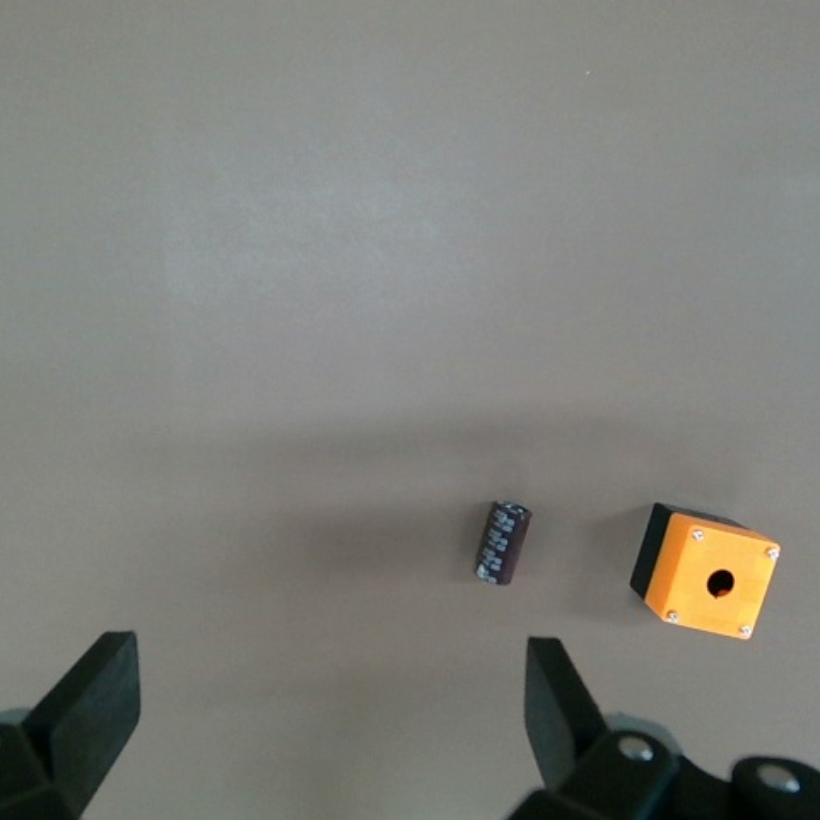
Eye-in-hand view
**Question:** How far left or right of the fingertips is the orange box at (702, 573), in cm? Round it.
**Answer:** 25 cm right

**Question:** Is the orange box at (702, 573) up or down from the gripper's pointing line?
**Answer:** down

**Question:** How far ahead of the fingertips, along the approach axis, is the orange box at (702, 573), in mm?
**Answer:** about 307 mm

